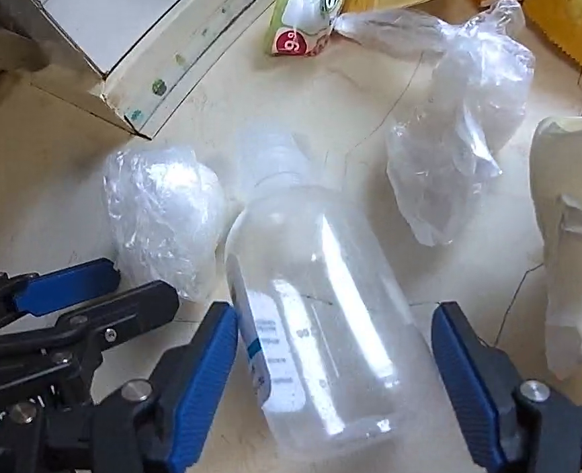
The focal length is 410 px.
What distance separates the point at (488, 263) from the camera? 5.7 in.
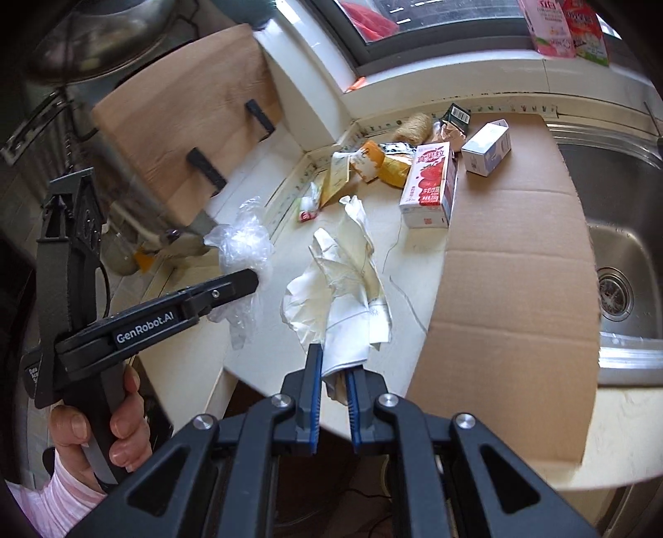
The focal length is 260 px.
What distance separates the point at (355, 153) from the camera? 14.3 in.
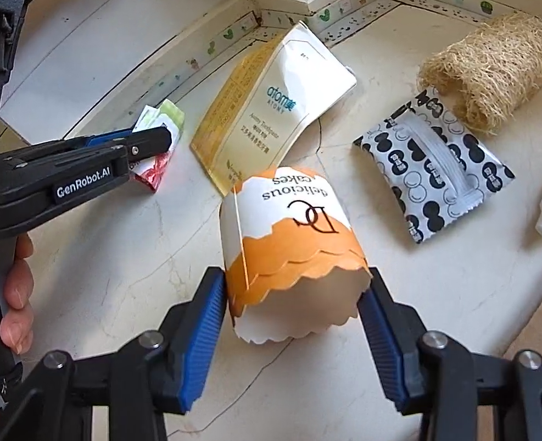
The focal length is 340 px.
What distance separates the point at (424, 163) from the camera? 5.8 in.
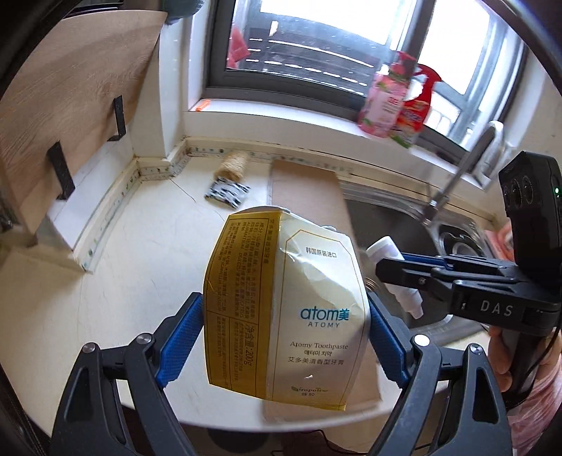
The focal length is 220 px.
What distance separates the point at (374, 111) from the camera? 18.1 in.
